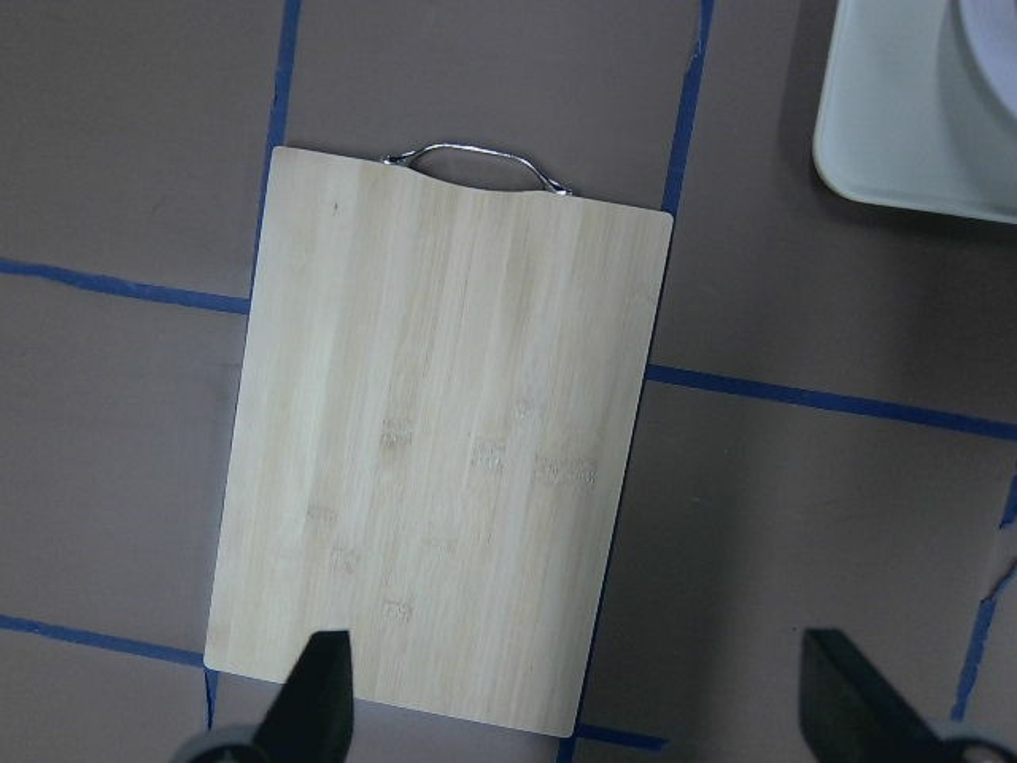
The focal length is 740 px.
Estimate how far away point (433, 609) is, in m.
0.467
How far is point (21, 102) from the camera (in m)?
0.455
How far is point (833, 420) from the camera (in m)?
0.449
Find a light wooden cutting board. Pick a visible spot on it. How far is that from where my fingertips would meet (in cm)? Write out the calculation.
Where the fingertips would meet: at (569, 648), depth ≈ 16.0 cm
Light wooden cutting board: at (450, 334), depth ≈ 44.9 cm
Ahead = object depth - fingertip depth = 44.9 - 16.0 = 28.9 cm
Right of the fingertips ≈ -5.0 cm
Down from the fingertips ≈ -8.8 cm
Straight-line distance = sqrt(ahead^2 + right^2 + down^2) = sqrt(28.9^2 + (-5.0)^2 + (-8.8)^2) = 30.6 cm
